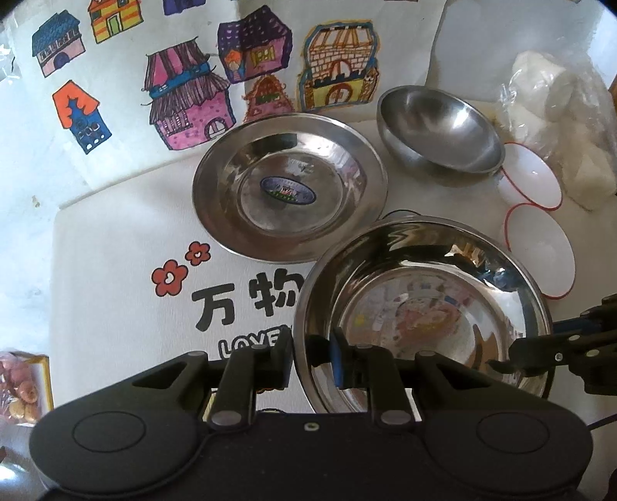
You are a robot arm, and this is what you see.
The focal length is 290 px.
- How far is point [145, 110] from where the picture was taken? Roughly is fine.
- 20 centimetres
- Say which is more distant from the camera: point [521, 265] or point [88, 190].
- point [88, 190]
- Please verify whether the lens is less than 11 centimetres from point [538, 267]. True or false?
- false
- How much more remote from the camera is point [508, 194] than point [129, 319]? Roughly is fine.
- 3 centimetres
